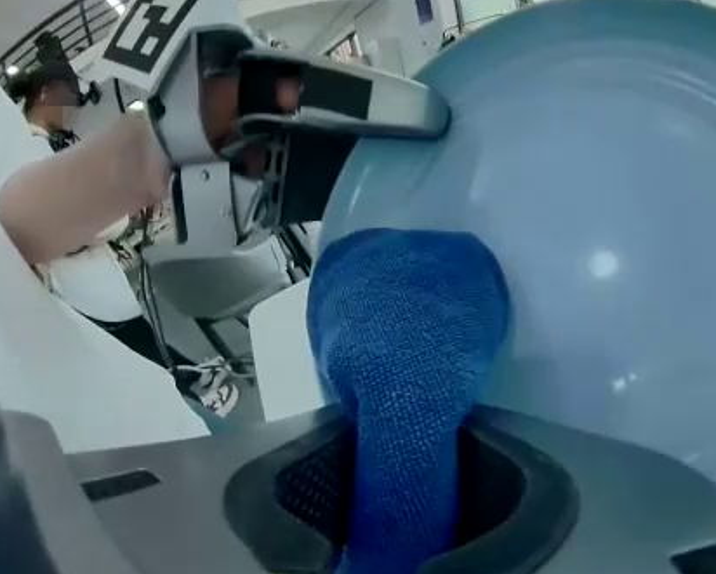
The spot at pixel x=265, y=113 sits 4.3 in from the camera.
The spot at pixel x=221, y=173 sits 4.7 in from the camera.
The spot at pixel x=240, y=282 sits 32.8 in from the camera.
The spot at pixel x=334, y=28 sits 153.0 in from the camera.
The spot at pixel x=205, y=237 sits 5.2 in from the camera.
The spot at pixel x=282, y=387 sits 11.6 in from the camera.
